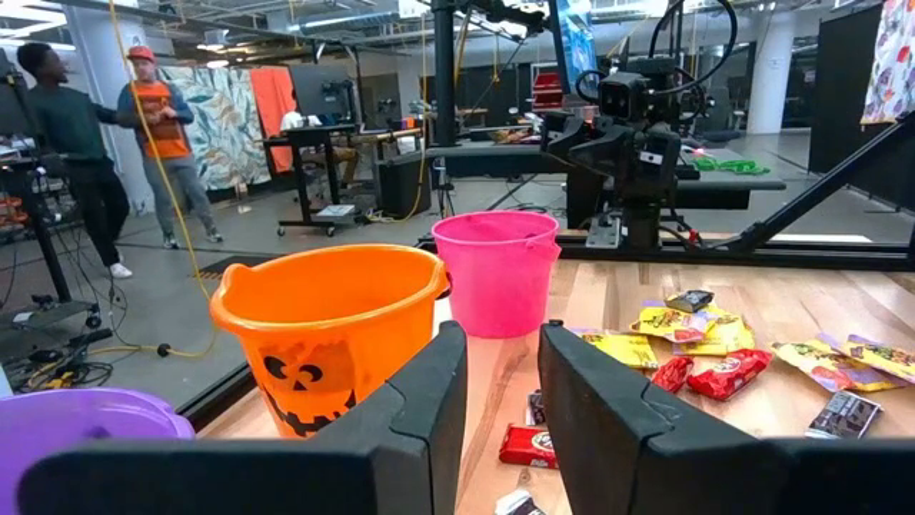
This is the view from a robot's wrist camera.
Camera distance of the red candy bar at (722,379) in m? Format: JSON -> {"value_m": 0.388}
Can you tell me the distance from the gripper's fingers to the purple bucket at (55,419) in m? Format: JSON -> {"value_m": 0.226}
how much left or right till im lined up with the red candy bar at (722,379)
Report lengths in m. Format: JSON Positive means right. -> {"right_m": 0.209}
In the end effector frame, what up/down move lines me up with the red candy bar at (722,379) in m? Format: JSON Use signs: + is up. -> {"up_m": -0.170}
